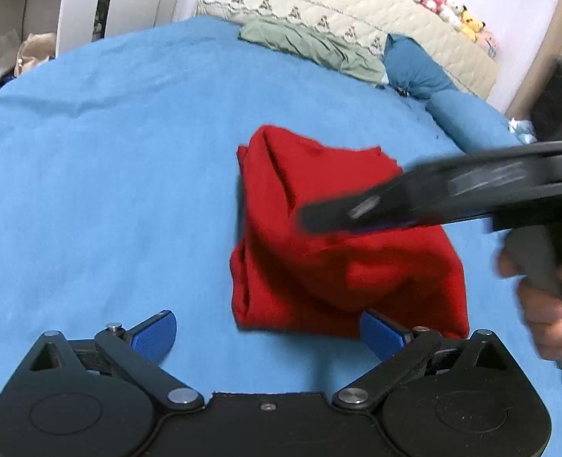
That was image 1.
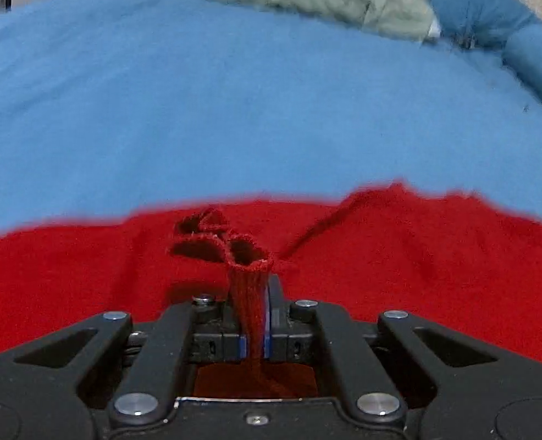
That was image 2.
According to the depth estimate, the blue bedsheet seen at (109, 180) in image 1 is 21 cm from the camera.
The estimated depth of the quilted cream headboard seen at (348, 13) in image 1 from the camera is 115 cm.
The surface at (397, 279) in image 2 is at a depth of 23 cm.
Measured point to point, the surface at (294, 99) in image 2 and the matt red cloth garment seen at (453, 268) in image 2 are 26 cm apart.
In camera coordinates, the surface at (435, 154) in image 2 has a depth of 39 cm.
